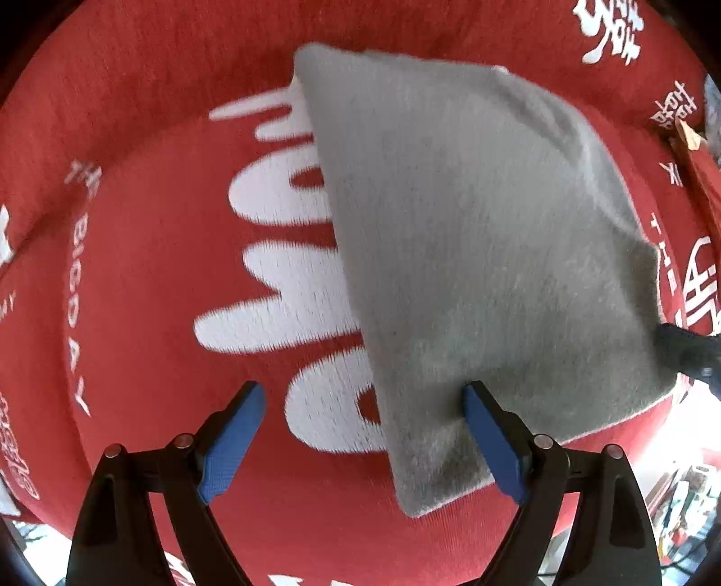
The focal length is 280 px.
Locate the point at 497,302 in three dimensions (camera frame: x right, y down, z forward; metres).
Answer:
(0.063, -0.002, 0.119)

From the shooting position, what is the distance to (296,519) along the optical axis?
0.134 meters

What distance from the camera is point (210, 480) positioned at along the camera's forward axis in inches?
2.39

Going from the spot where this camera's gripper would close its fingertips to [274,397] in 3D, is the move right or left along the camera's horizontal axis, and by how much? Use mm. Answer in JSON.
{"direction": "left", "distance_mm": 47}

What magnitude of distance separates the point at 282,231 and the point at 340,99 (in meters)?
0.089

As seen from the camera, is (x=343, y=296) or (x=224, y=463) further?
(x=343, y=296)

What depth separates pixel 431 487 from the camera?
0.366 feet

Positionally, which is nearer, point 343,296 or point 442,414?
point 442,414

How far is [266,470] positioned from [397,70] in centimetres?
26.1

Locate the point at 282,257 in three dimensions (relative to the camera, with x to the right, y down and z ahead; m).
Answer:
(-0.044, -0.028, 0.150)

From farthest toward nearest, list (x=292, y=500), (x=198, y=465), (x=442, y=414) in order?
1. (x=292, y=500)
2. (x=442, y=414)
3. (x=198, y=465)

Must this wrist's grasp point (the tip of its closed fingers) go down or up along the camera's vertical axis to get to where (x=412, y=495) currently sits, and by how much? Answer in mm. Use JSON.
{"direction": "down", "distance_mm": 58}

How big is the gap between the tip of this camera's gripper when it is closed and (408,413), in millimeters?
28

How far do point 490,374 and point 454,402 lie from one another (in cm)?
2.1

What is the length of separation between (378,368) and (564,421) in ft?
0.357

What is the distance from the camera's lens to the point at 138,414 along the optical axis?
138mm

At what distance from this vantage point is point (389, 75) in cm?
13.0

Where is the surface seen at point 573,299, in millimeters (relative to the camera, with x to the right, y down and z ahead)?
(114, -4, 118)

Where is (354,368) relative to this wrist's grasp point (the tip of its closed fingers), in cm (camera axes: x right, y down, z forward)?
(-0.4, -0.3, 1.4)

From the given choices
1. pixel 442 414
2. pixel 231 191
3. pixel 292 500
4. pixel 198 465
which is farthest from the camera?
pixel 231 191

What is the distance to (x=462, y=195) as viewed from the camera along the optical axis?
122 millimetres

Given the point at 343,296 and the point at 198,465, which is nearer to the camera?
the point at 198,465

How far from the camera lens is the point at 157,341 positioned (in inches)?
5.76

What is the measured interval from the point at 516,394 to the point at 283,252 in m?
0.144

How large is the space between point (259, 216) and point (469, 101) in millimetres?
151

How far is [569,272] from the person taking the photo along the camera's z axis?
0.119 meters

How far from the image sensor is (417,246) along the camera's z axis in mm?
121
